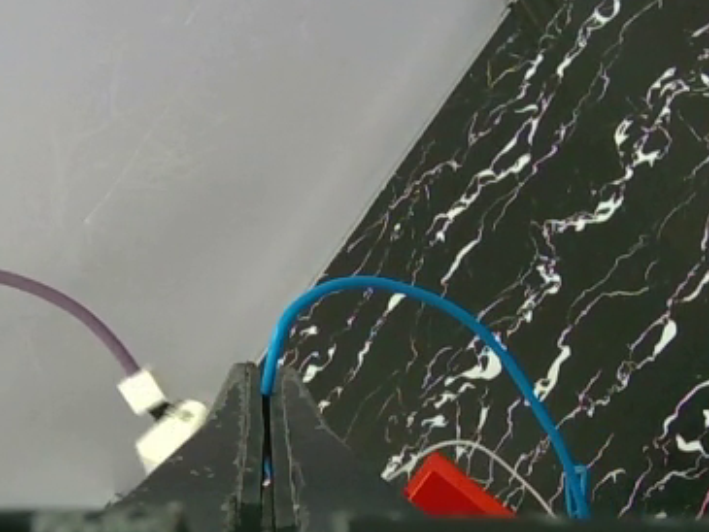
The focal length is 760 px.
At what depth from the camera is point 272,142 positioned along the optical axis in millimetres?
781

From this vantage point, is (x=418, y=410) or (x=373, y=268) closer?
(x=418, y=410)

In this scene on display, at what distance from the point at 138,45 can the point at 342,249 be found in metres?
0.28

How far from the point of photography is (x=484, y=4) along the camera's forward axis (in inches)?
34.44

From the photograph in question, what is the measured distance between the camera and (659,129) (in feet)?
2.05

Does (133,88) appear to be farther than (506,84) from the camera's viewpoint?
No

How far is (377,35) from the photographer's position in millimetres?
811

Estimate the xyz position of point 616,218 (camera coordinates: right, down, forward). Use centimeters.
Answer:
(19.9, -3.6, 60.6)

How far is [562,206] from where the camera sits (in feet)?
2.11

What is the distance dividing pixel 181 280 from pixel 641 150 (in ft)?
1.45

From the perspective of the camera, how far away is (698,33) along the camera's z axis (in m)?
0.66

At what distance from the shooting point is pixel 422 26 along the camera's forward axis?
83.8 centimetres

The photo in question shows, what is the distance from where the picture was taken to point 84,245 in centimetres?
70.3

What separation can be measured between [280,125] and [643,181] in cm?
35.2

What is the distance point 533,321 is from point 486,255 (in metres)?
0.09

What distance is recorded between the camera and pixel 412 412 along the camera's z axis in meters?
0.62

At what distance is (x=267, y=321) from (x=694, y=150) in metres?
0.46

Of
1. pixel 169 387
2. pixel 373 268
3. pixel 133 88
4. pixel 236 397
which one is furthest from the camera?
pixel 169 387

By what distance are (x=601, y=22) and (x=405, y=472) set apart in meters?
0.45

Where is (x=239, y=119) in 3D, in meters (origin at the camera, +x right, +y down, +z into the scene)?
(-0.115, -0.145, 0.753)

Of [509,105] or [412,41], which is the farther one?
[412,41]

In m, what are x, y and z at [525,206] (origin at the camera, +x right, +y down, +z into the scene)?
(0.144, -0.050, 0.667)

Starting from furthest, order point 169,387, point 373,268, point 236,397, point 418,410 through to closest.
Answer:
point 169,387, point 373,268, point 418,410, point 236,397
